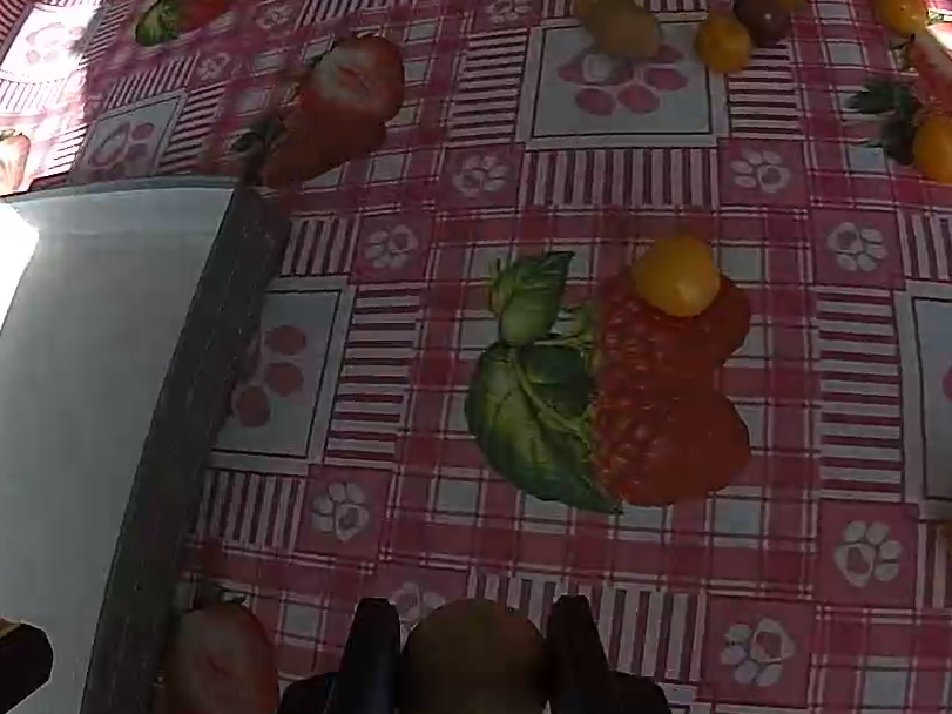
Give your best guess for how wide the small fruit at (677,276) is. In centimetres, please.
2.3 cm
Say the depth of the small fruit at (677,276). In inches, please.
7.5 in
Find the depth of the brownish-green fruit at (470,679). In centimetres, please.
10.4 cm
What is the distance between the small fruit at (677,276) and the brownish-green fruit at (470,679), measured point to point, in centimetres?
13.1 cm
